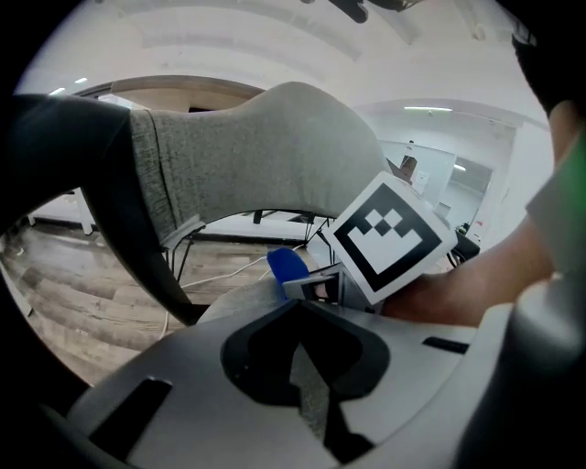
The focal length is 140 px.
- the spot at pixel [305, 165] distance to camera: 241mm
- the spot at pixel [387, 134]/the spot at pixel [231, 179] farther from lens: the spot at pixel [387, 134]
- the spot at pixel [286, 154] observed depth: 211mm
